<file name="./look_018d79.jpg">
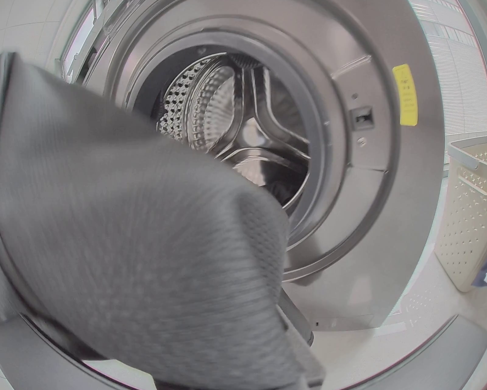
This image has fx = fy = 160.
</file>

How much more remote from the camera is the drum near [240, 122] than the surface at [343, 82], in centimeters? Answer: 30.6cm
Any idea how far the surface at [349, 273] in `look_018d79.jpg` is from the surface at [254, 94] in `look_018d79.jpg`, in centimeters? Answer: 44.4cm
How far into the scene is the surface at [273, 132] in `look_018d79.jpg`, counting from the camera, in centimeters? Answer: 41.0cm
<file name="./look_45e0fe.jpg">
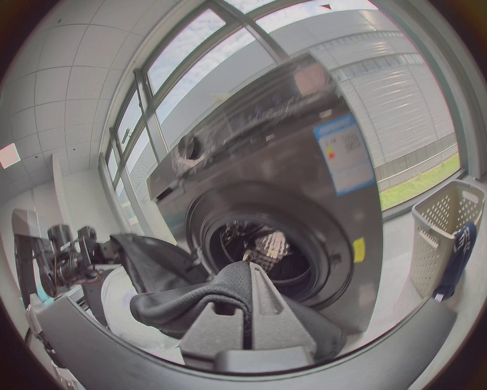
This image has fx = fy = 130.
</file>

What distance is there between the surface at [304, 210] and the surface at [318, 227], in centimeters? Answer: 4.4cm
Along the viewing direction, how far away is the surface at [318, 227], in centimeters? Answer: 21.7cm
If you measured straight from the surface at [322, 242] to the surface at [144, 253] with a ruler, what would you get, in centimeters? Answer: 45.4cm
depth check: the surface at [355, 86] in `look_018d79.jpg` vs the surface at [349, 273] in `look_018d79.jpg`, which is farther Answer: the surface at [349, 273] in `look_018d79.jpg`
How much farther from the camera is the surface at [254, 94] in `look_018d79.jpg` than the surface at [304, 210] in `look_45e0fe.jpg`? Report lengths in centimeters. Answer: 16.1cm
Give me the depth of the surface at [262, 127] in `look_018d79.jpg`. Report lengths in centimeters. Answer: 41.2cm
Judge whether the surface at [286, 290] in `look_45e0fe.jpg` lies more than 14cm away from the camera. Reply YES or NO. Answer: YES
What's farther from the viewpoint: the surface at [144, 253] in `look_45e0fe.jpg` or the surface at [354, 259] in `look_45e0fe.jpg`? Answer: the surface at [144, 253] in `look_45e0fe.jpg`
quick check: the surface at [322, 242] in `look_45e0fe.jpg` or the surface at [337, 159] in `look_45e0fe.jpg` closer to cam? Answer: the surface at [337, 159] in `look_45e0fe.jpg`
